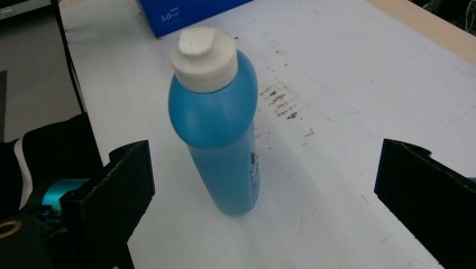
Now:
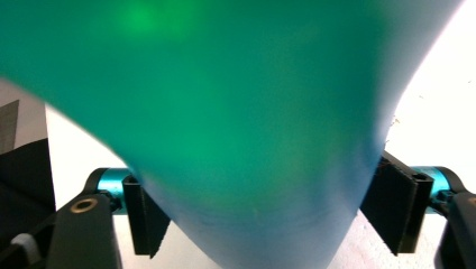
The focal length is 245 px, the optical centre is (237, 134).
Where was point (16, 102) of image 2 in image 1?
[4, 72]
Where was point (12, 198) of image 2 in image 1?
[52, 164]
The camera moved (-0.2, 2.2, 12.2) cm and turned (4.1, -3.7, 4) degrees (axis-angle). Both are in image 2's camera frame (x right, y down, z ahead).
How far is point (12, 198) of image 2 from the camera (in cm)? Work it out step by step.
In image 1: (52, 164)
Lens distortion: small
Corrected for the turn = (52, 164) rotated by (-4.1, 3.7, -4) degrees = (77, 192)
Shift in x = 77 - 12 = 65 px
Pixels from centre = 77 - 237 = -160 px
Depth = (focal length × move right - pixels from centre × move ahead) / shift = (245 × (-0.2) - (-160) × 12.2) / 65 = (-49 - (-1952)) / 65 = 1903 / 65 = 29.3 cm
